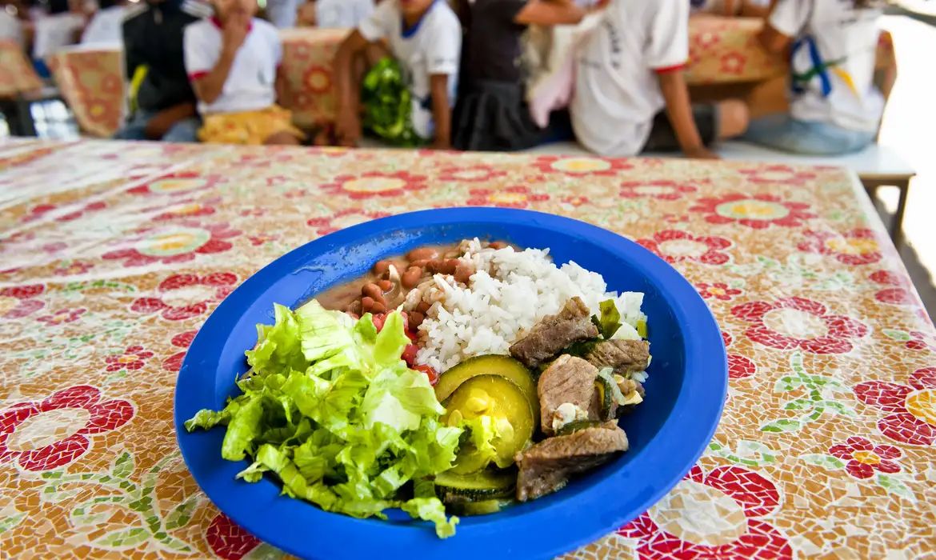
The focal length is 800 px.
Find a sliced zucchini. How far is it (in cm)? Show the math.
Location: (489, 369)
Endpoints: (442, 374), (534, 382)
Size in pixels = √((534 − 442)² + (382 − 374)²) = 92 px
Actual size ≈ 3.8 cm
Distance from the camera = focal length × actual size ÷ size in pixels = 800 × 3.8 ÷ 92 = 33.0 cm
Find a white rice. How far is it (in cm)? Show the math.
Location: (506, 302)
Endpoints: (406, 308), (642, 293)
Size in pixels = √((642 − 406)² + (308 − 293)²) = 236 px
Actual size ≈ 11.5 cm
Distance from the camera = focal length × actual size ÷ size in pixels = 800 × 11.5 ÷ 236 = 39.0 cm
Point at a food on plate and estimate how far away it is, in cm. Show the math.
Location: (478, 362)
Endpoints: (186, 426), (646, 344)
Size in pixels = √((646 − 186)² + (426 − 344)²) = 467 px
Actual size ≈ 18.2 cm
Distance from the camera = focal length × actual size ÷ size in pixels = 800 × 18.2 ÷ 467 = 31.2 cm
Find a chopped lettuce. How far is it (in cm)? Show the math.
Location: (339, 417)
Endpoints: (247, 361), (457, 518)
Size in pixels = √((457 − 247)² + (518 − 361)²) = 262 px
Actual size ≈ 9.6 cm
Distance from the camera = focal length × actual size ÷ size in pixels = 800 × 9.6 ÷ 262 = 29.3 cm
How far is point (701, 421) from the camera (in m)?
0.29
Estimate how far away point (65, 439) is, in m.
0.35
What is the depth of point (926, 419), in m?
0.34
